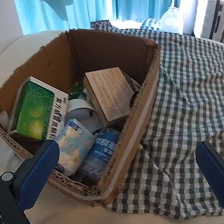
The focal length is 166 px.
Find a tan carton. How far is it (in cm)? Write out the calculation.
Location: (109, 93)
Edge pixels: (89, 101), (129, 85)
Size in the image = √((129 - 89)² + (101 - 85)²) = 43 px
Actual size ≈ 8.0 cm
Depth = focal length × actual size / size in the image = 166 × 8.0 / 43 = 30.9 cm
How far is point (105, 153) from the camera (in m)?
0.25
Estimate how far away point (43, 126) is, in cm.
22.0
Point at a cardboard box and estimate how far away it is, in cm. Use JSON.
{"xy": [103, 50], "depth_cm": 36.3}
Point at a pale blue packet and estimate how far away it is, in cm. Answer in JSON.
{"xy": [74, 147], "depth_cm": 22.8}
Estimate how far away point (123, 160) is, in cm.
19.1
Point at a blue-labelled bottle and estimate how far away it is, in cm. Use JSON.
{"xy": [101, 154], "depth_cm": 24.6}
